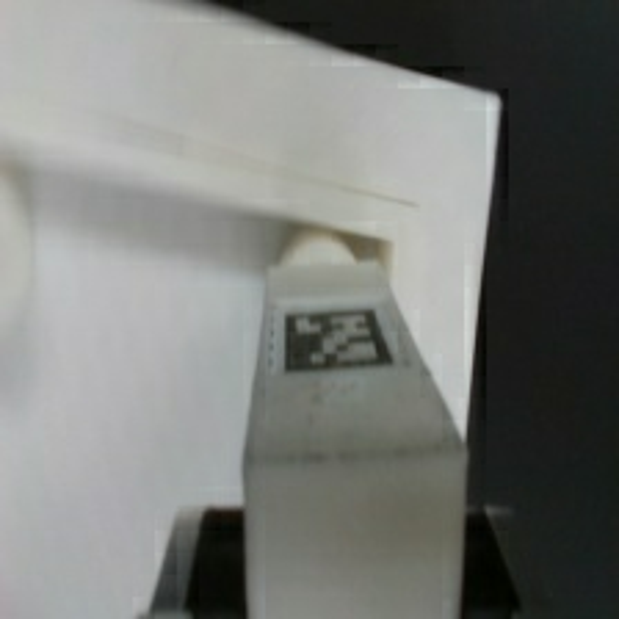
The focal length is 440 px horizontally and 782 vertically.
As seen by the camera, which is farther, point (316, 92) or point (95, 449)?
point (95, 449)

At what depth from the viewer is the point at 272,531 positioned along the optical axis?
61 mm

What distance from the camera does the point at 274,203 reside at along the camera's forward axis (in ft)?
0.409

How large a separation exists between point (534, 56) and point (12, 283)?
0.181 meters

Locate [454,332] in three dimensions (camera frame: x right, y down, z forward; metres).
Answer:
(0.043, 0.005, 0.132)

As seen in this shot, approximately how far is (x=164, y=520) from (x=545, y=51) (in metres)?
0.165

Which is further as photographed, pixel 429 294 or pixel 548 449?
pixel 548 449

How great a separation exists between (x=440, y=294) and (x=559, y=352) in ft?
0.205

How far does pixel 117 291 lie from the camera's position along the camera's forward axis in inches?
5.96

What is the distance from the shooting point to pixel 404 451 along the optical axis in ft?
0.198

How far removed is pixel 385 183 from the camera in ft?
0.416

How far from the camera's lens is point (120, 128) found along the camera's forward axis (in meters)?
0.121

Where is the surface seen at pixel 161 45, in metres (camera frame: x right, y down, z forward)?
(-0.042, -0.040, 0.120)

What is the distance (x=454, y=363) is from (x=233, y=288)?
0.075m

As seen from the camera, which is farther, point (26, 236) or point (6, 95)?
point (26, 236)

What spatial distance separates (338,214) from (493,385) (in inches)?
3.01

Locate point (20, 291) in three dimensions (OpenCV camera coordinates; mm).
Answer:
(-100, -2, 149)

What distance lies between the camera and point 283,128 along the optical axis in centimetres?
12.4

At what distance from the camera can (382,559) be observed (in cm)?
6.3

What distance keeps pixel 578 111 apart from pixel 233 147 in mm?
120

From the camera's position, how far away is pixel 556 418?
0.165m
